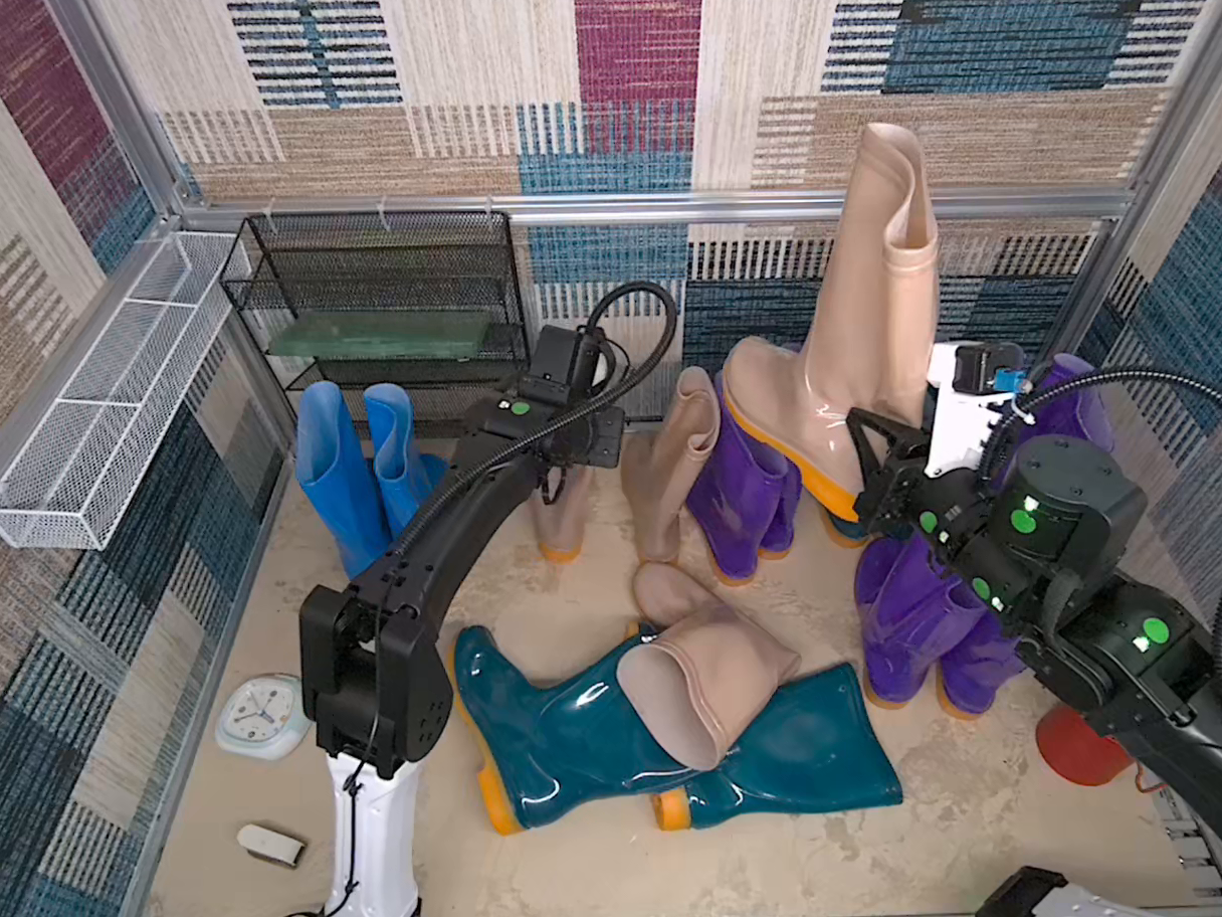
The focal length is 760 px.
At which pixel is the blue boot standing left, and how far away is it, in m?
(331, 465), 0.826 m
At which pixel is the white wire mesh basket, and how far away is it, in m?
(69, 479), 0.719 m
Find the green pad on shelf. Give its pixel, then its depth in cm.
(308, 334), 99.7 cm
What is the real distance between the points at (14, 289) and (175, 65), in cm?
31.2
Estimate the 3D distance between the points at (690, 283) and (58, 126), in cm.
73.5
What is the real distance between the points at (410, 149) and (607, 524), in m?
0.547
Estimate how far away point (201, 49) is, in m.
0.817
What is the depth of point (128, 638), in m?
0.861
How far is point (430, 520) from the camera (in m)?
0.570
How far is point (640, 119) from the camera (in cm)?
89.0
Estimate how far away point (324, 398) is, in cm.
91.9
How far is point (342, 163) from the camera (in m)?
0.921
